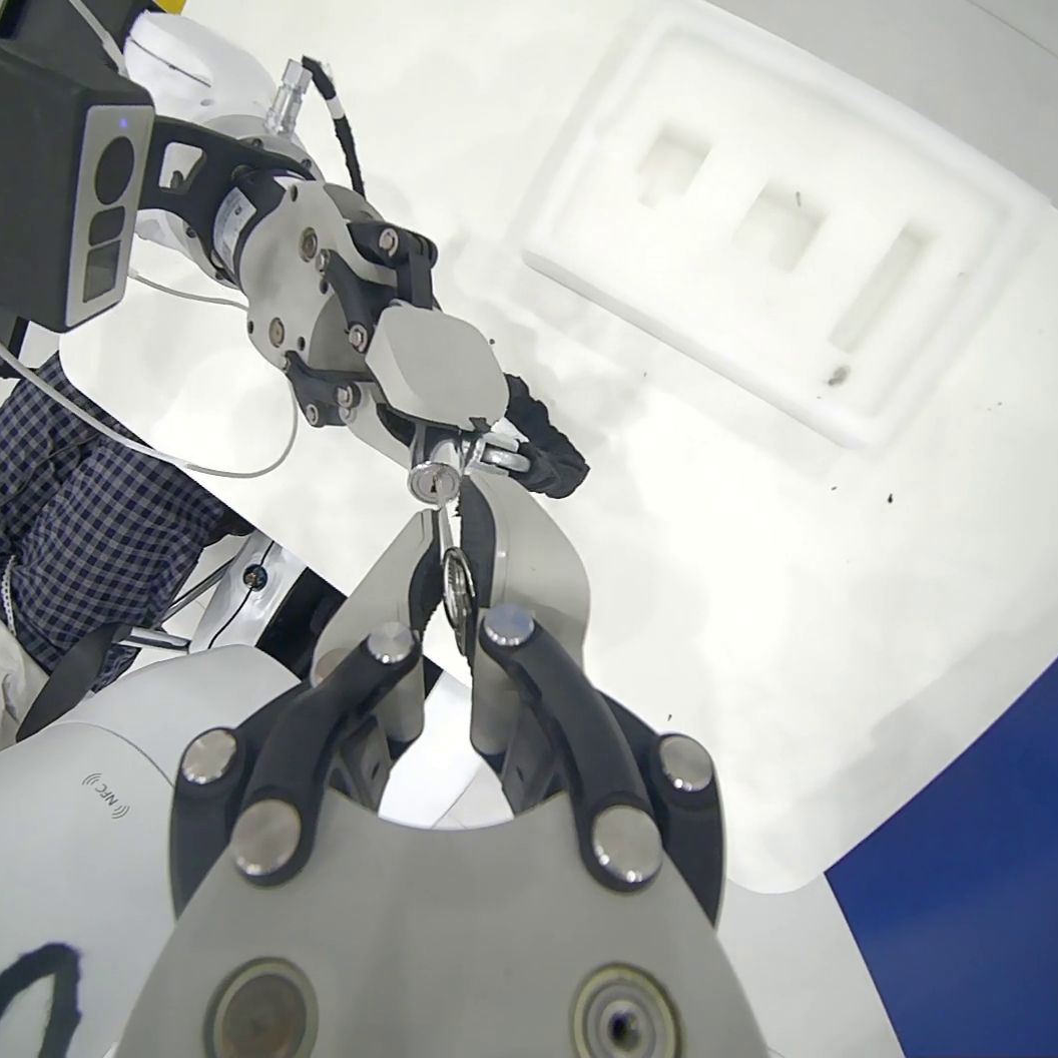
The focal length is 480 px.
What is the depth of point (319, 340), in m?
0.194
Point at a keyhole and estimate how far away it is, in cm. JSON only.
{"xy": [431, 483], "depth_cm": 15.9}
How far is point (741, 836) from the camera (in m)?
0.438
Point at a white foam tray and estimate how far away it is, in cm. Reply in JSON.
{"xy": [719, 309], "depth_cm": 34.7}
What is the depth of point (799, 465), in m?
0.379
